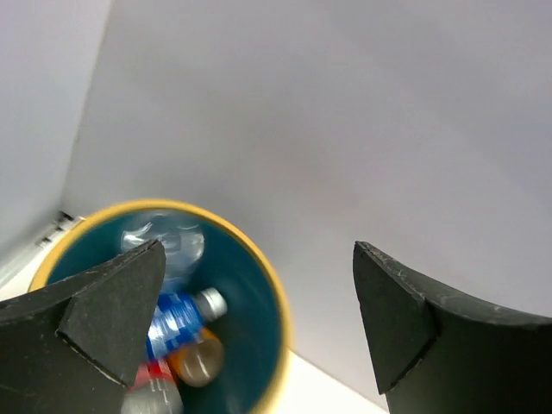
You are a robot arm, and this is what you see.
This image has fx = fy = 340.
Which sits further from the lens, pixel (100, 383) or pixel (222, 252)? pixel (222, 252)
Find the distance between pixel (59, 228) and the camera. I need it in centimetres. 57.8 centimetres
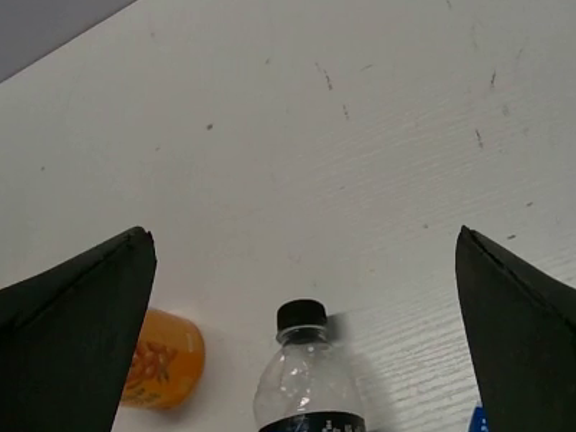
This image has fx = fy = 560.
Which sits further from the lens, pixel (62, 385) or pixel (26, 205)? pixel (26, 205)
Find the distance between pixel (493, 194) and the camera. I need it in centimetres. 32.9 centimetres
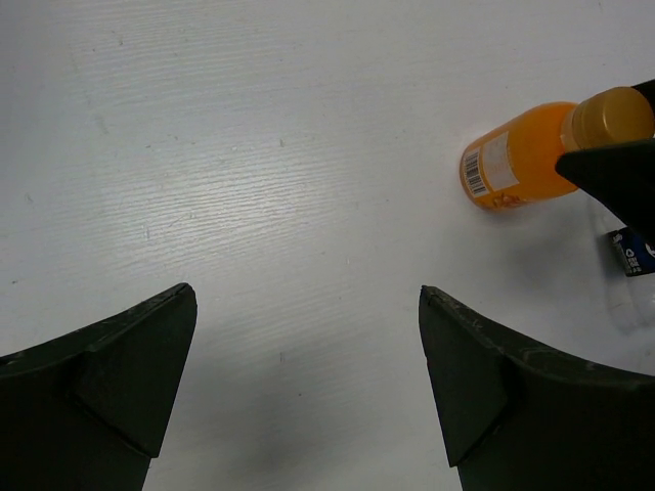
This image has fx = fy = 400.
Which sits further from the lens, pixel (620, 84) or pixel (99, 125)? pixel (620, 84)
Find the distance between pixel (361, 271) and the camera. I need it in centimetres. 29.7 centimetres
